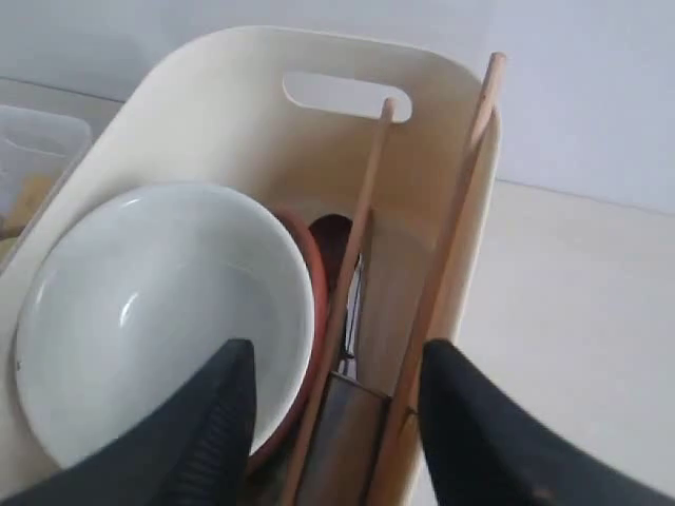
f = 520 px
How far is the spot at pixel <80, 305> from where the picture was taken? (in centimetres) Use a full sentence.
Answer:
The spot at pixel <80, 305> sits 24 cm from the camera.
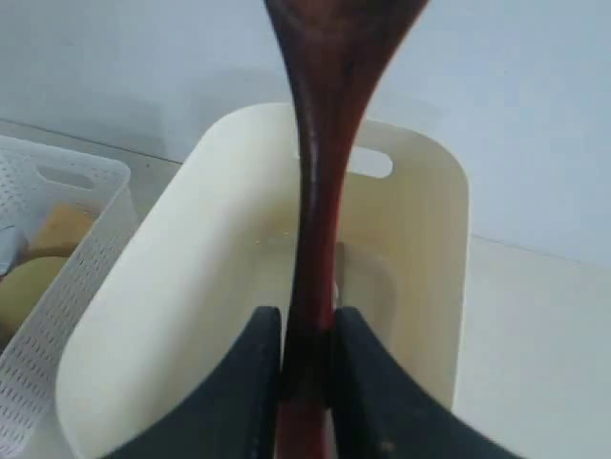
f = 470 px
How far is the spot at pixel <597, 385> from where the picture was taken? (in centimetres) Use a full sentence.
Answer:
The spot at pixel <597, 385> sits 35 cm from the camera.
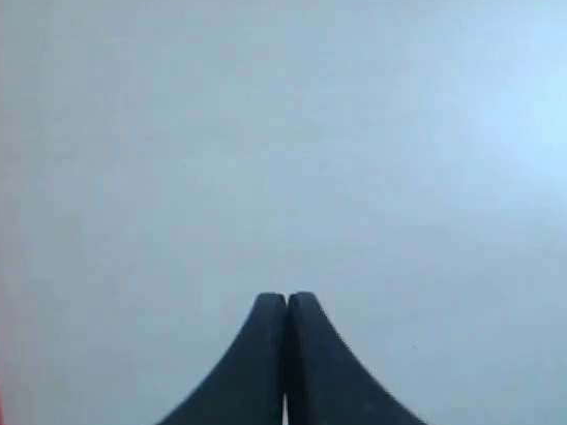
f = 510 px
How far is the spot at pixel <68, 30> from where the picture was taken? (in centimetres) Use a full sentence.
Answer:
The spot at pixel <68, 30> sits 21 cm from the camera.
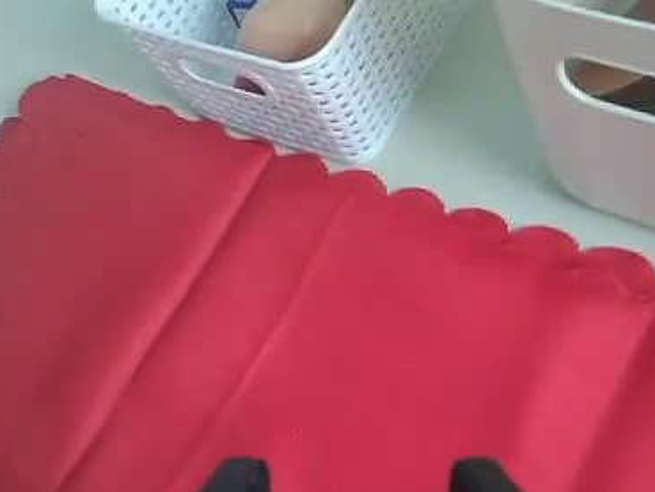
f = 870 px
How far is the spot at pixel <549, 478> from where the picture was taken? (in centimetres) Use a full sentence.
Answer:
The spot at pixel <549, 478> sits 34 cm from the camera.
